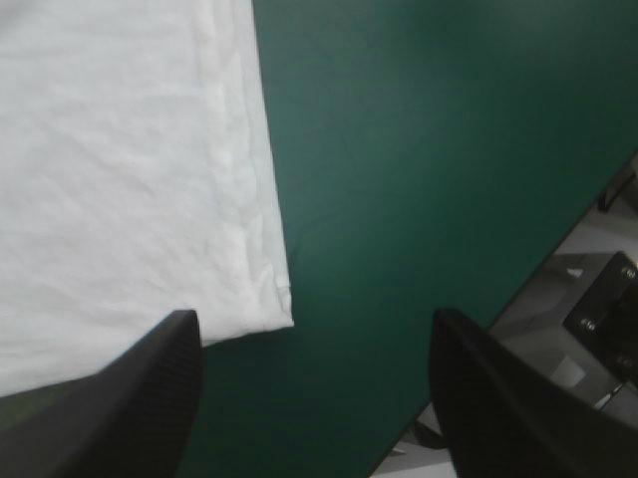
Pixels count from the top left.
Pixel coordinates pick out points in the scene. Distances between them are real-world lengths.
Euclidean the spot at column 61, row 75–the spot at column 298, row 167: 116 mm.
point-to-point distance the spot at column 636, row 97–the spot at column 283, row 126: 213 mm.
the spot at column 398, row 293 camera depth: 255 mm.
